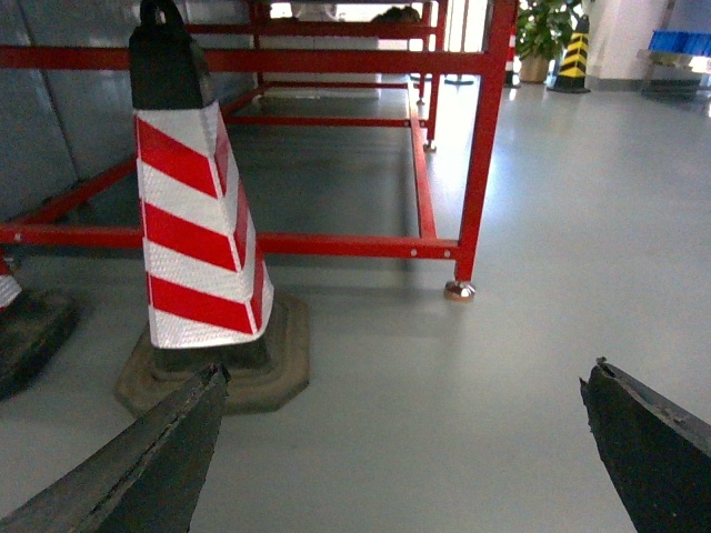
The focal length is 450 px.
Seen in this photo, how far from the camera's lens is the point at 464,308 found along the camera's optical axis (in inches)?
43.53

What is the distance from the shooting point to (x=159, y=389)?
82.5 centimetres

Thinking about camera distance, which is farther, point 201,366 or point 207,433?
point 201,366

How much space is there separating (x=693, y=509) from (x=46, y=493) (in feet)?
0.325

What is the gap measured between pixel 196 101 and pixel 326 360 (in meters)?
0.547

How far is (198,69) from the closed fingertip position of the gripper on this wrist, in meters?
0.700

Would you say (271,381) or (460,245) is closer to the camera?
(271,381)

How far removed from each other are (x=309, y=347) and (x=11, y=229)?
0.857 metres

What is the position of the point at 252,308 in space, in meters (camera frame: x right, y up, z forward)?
(-0.204, -0.061, 0.822)

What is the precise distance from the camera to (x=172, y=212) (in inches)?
28.29

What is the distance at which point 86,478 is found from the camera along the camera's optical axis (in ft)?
0.225

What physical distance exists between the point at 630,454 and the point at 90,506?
92 mm

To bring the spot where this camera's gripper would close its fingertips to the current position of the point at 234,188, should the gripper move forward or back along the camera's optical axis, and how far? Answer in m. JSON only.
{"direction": "forward", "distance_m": 0.686}

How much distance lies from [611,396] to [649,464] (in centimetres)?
1.3

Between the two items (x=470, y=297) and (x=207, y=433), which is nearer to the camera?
(x=207, y=433)

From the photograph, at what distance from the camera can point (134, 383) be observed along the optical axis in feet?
2.747

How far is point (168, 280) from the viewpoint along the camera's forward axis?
76.4 cm

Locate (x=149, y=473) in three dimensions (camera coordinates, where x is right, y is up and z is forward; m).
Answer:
(-0.036, -0.033, 0.074)

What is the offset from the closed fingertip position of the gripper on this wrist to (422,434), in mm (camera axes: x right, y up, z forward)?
(95, -259, 682)

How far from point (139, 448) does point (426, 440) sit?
29.96 inches

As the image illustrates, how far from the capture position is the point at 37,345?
35.32 inches

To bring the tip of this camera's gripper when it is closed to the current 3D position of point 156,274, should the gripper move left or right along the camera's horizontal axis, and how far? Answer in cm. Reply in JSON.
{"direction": "left", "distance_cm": 36.2}

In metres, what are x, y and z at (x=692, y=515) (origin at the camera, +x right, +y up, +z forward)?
(0.052, -0.038, 0.070)

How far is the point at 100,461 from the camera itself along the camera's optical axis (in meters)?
0.072

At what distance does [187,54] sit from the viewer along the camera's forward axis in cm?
64.2

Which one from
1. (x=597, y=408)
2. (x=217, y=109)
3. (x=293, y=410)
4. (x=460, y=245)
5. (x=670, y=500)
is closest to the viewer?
(x=670, y=500)

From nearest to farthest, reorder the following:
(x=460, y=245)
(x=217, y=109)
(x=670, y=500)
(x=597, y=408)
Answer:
(x=670, y=500) → (x=597, y=408) → (x=217, y=109) → (x=460, y=245)
